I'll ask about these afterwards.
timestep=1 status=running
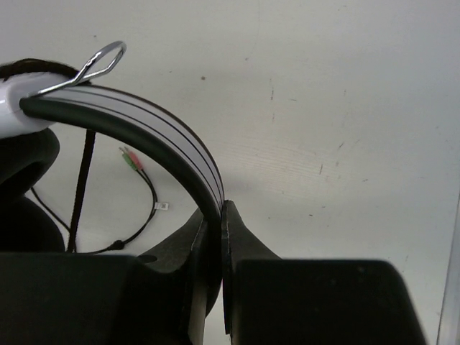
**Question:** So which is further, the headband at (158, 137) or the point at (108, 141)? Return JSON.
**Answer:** {"result": "point at (108, 141)"}

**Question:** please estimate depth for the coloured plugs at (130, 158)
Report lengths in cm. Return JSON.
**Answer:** {"result_cm": 45.2}

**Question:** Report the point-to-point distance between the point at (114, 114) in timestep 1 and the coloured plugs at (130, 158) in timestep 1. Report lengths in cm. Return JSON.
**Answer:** {"result_cm": 37.5}

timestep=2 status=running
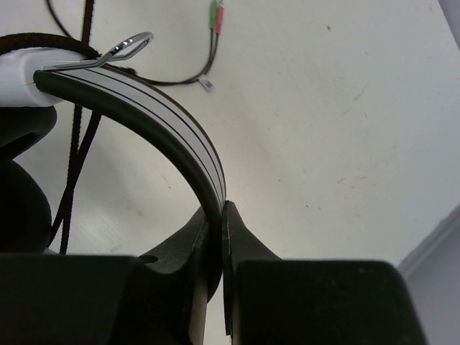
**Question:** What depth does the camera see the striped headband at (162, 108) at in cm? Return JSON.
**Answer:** {"result_cm": 11.2}

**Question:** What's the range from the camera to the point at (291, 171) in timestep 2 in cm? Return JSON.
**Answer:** {"result_cm": 40.9}

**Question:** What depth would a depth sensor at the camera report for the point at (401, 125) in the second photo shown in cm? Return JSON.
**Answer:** {"result_cm": 46.2}

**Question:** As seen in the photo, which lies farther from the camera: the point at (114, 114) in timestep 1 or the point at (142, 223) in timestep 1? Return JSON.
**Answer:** {"result": "point at (142, 223) in timestep 1"}

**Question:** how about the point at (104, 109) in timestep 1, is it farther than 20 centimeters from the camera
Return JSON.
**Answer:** {"result": false}

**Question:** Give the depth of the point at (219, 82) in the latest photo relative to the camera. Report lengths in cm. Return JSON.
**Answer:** {"result_cm": 37.4}

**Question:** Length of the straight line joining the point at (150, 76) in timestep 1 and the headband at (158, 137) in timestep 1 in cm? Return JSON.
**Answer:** {"result_cm": 40.2}

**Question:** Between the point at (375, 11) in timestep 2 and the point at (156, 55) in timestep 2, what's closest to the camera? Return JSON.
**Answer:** {"result": "point at (156, 55) in timestep 2"}

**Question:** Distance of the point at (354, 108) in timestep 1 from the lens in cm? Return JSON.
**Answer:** {"result_cm": 40.9}

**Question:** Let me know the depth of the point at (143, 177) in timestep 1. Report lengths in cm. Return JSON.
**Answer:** {"result_cm": 45.0}

